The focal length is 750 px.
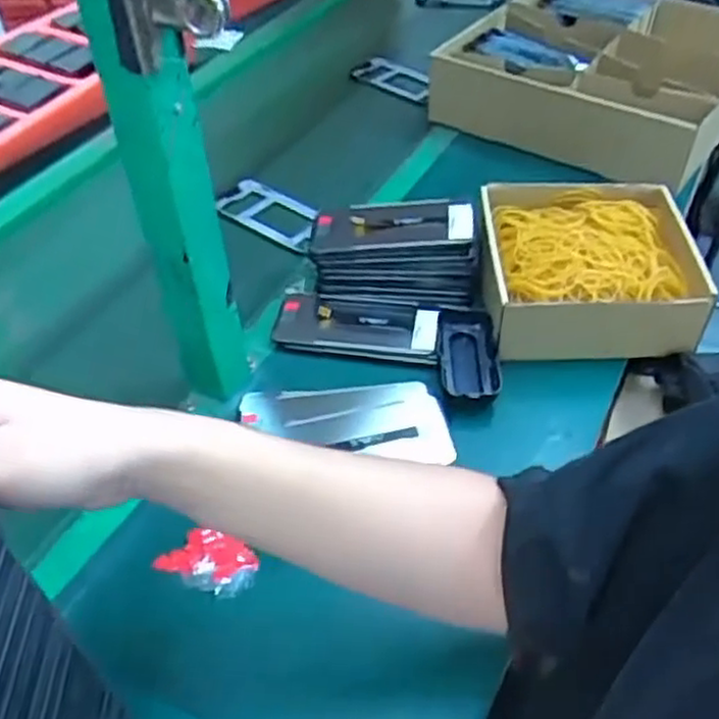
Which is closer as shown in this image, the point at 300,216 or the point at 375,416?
the point at 375,416

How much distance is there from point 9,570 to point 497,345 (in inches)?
19.34

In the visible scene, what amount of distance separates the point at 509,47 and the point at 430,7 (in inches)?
20.75

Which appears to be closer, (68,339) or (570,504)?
(570,504)

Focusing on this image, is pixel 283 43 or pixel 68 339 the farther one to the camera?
pixel 283 43

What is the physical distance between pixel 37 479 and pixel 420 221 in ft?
1.653

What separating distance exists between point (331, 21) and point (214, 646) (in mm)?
1237

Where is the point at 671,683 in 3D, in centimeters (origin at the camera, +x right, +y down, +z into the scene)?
(12.4, 12.8, 28.1)

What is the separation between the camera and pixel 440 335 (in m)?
0.722

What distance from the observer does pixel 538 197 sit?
784 mm

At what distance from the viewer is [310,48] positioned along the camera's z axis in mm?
1344

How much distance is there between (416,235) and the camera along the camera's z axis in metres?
0.733

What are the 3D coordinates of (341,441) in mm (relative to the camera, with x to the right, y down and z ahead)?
(-14, 65, 586)

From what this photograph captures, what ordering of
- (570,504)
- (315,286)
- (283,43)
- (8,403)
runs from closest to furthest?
1. (8,403)
2. (570,504)
3. (315,286)
4. (283,43)

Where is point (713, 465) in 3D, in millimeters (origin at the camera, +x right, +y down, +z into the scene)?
(152, 46, 313)

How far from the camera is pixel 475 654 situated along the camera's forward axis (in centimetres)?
49.2

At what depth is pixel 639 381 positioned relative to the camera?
0.750 meters

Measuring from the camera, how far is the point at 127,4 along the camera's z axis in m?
0.441

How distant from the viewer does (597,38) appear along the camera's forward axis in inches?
41.40

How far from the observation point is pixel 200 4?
0.442 metres

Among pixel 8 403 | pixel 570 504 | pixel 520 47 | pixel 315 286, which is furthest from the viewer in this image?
pixel 520 47

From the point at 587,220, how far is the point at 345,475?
18.23 inches

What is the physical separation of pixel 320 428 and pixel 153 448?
25.4cm
